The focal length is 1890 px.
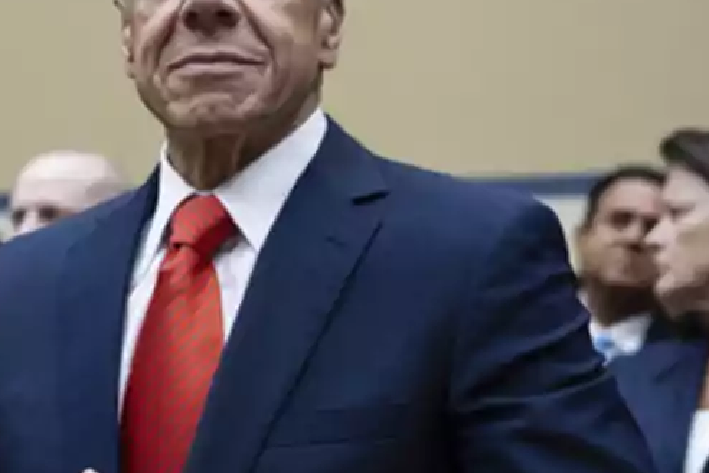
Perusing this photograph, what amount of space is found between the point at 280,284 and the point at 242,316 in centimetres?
4

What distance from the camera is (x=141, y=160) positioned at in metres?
5.69

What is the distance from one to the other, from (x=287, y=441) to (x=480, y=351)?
16 centimetres

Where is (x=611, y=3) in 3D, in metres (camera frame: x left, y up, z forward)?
(-0.72, 0.65, 5.37)

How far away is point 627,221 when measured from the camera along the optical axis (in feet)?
12.1

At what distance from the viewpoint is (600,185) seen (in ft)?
12.6

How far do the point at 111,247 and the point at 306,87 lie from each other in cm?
21

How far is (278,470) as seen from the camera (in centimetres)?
140

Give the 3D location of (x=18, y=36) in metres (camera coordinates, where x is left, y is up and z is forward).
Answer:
(1.07, 0.63, 5.91)

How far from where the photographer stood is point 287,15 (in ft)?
5.04

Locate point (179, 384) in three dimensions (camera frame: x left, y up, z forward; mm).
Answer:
(136, -115, 1461)

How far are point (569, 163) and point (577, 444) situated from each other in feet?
13.2

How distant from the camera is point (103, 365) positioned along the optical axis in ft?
4.86

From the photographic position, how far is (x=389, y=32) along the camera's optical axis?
220 inches

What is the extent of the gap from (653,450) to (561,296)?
1.11m

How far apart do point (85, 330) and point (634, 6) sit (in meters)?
4.02

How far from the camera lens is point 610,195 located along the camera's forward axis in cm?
376

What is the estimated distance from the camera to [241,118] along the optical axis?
1.52 metres
